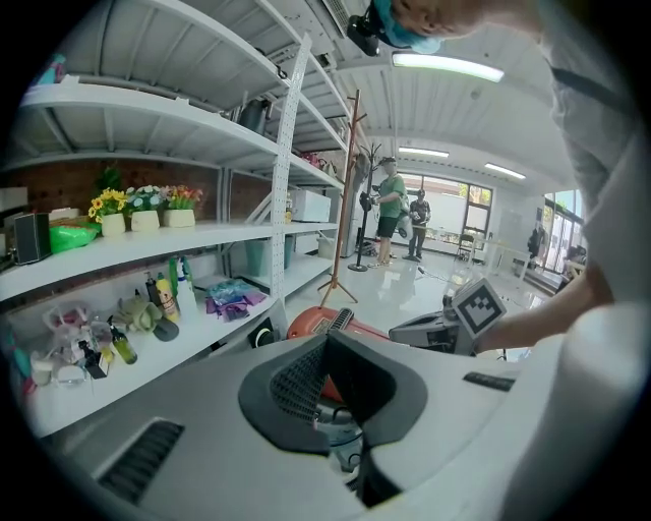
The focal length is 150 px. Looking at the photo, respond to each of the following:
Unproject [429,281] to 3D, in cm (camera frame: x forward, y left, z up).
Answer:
(197.1, -144.7, -28.6)

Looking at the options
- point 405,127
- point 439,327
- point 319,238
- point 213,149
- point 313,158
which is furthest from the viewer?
point 405,127

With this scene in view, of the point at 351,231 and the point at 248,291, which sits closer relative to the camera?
the point at 248,291

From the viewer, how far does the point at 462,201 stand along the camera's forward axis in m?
4.073

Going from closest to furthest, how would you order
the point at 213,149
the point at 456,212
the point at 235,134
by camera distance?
the point at 235,134 < the point at 213,149 < the point at 456,212

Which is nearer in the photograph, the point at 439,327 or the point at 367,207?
the point at 439,327

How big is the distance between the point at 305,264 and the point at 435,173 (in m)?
5.349

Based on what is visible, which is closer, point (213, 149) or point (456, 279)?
point (213, 149)

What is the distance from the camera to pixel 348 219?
239.4 centimetres

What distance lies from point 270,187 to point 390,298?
64.65 inches

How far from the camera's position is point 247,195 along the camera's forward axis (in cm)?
122.9

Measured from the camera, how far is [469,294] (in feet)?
0.560

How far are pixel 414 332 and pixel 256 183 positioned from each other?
1.578 metres

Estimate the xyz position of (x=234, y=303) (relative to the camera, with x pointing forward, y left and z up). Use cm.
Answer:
(69.6, 48.3, -21.6)

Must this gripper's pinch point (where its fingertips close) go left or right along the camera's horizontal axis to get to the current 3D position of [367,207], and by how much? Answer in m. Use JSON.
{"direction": "right", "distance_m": 0.512}

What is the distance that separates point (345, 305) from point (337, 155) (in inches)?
113.30

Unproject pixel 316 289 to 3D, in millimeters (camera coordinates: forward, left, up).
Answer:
(1469, 119, -273)

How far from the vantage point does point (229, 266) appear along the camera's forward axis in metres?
1.134

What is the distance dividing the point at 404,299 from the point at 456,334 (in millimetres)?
1376

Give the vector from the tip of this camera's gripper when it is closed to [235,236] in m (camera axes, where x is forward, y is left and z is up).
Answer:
(0.469, 0.399, 0.158)

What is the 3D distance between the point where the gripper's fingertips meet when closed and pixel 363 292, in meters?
1.452

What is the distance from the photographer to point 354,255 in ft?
9.364

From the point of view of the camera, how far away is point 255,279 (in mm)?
1071

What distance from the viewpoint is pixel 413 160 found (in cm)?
417.3

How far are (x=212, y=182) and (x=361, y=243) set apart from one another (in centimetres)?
181.6

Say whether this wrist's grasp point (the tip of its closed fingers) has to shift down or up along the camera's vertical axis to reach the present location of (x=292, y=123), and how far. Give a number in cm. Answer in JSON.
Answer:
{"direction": "up", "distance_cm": 82.2}

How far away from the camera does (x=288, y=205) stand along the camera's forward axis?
980 millimetres
